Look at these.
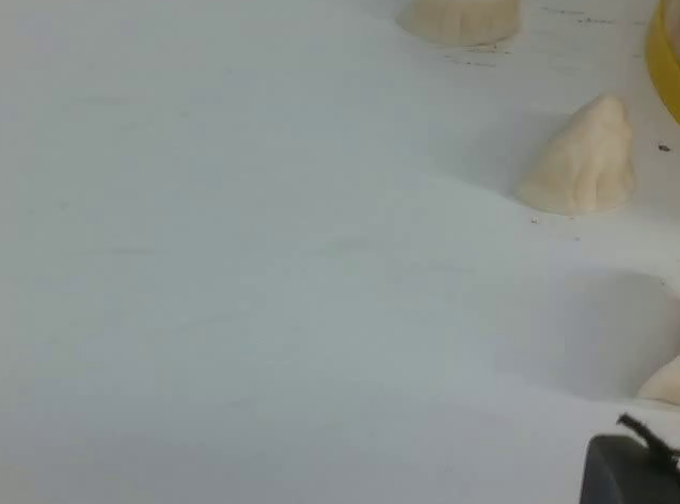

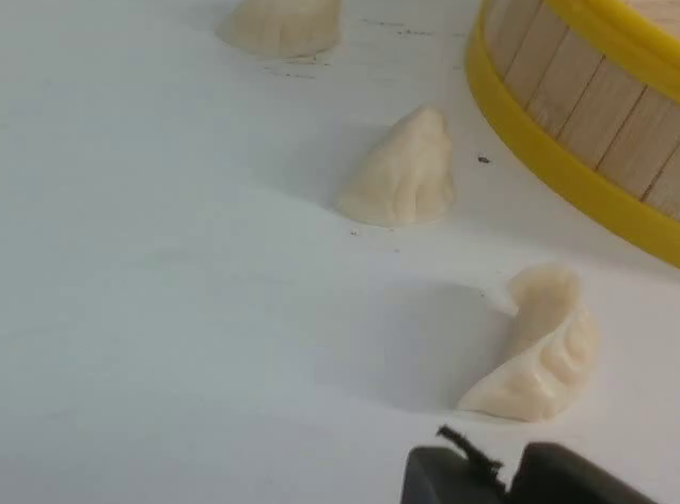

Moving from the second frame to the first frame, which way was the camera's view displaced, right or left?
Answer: Left
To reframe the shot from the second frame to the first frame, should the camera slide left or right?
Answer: Left
